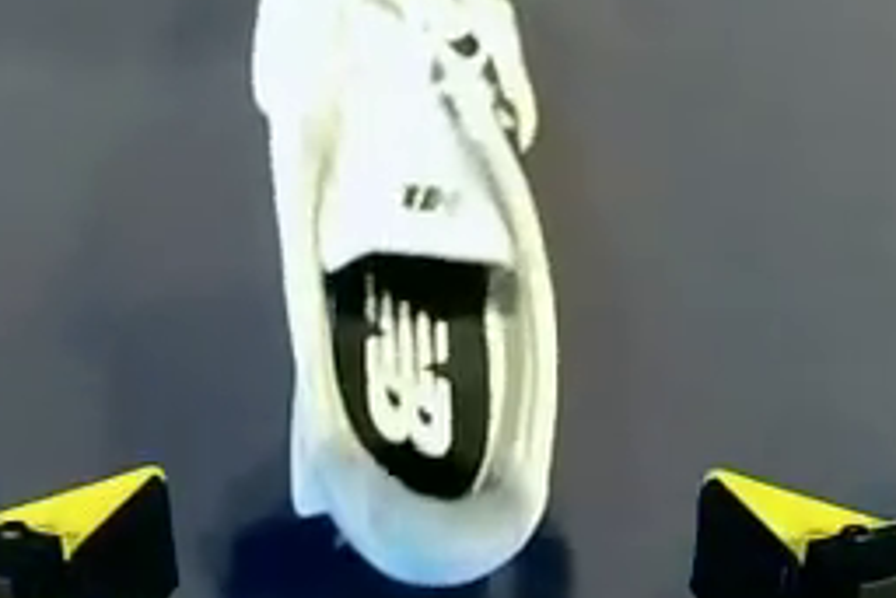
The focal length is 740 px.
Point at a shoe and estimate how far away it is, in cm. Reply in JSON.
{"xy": [383, 64], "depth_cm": 22.1}
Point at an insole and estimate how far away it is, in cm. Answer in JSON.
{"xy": [407, 316], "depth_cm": 24.7}
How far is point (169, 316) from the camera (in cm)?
28.0
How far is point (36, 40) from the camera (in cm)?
31.3
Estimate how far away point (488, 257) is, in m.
0.202
